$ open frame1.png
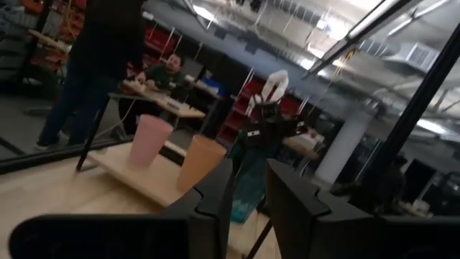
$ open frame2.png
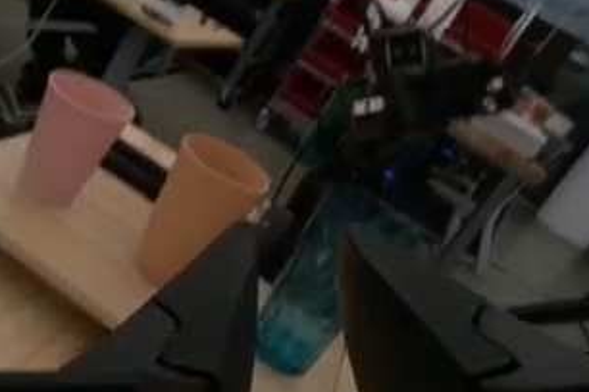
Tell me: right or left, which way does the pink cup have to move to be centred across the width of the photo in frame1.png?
right

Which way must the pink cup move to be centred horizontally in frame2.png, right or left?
right

